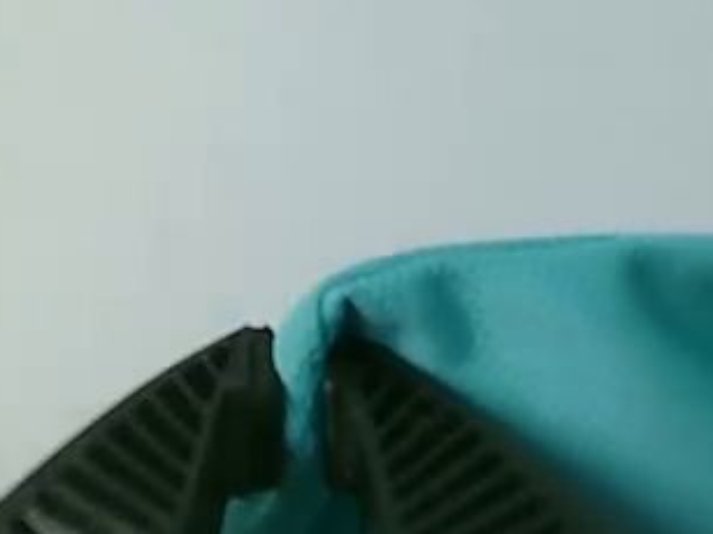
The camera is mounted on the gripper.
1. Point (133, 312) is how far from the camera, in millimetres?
586 mm or so.
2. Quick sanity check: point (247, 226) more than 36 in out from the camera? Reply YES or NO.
NO
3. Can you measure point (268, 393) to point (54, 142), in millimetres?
465 mm
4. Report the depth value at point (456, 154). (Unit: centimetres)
Depth: 56.1 cm.
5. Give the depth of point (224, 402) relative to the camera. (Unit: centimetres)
11.7 cm, roughly.
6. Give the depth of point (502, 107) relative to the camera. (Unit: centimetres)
That's 55.3 cm.
